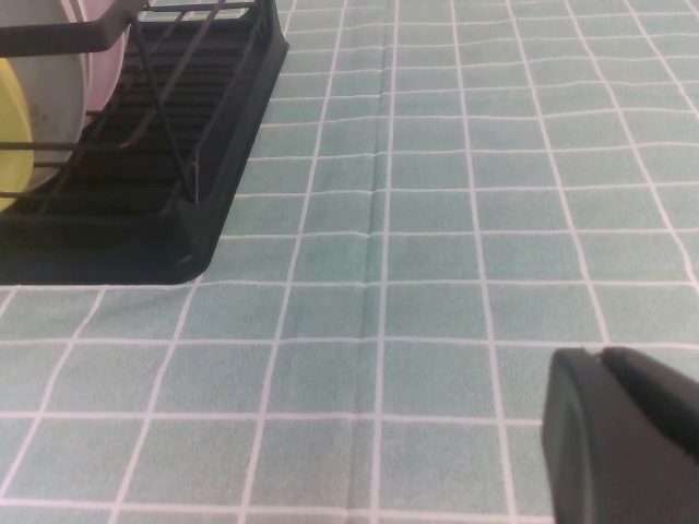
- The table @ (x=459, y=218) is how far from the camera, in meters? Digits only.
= 0.360
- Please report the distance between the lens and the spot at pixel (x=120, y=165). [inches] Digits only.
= 15.0
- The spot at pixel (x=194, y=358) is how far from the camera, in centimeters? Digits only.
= 29.8
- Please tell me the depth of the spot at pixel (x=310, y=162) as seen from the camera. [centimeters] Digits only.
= 41.7
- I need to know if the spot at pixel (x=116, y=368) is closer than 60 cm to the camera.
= yes
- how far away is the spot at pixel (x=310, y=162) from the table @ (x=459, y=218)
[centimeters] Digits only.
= 10.9
